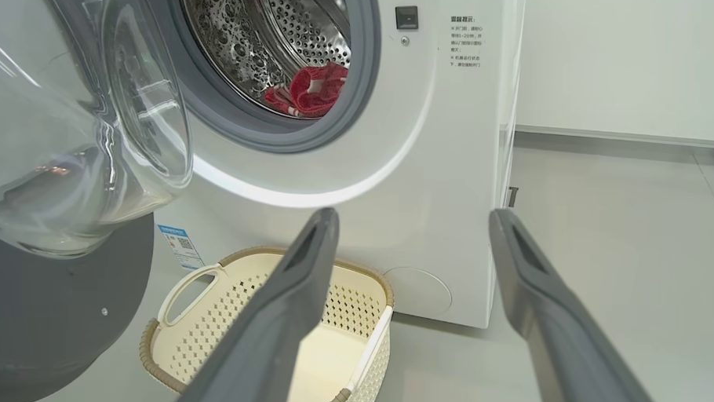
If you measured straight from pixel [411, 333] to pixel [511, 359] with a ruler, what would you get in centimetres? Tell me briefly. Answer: As the crow flies, pixel [411, 333] to pixel [511, 359] is 14.8 cm.
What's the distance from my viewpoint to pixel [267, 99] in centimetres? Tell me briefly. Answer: The distance from the camera to pixel [267, 99] is 54.5 cm.
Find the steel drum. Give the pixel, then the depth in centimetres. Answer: [265, 5], 73.3 cm
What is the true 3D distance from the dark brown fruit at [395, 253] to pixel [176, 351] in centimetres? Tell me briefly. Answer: This image doesn't seem to have a dark brown fruit in it.
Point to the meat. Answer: I don't see any meat in this image.
